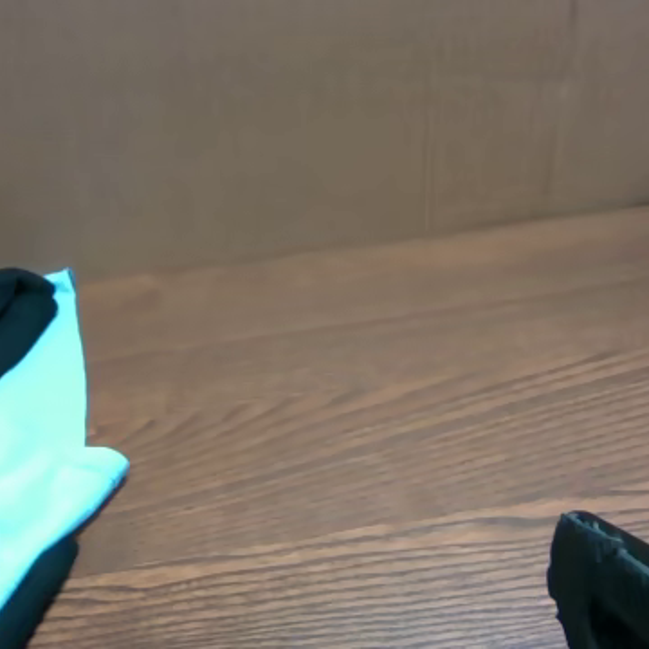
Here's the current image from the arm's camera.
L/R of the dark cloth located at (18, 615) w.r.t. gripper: left
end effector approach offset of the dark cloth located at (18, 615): 11.1 centimeters
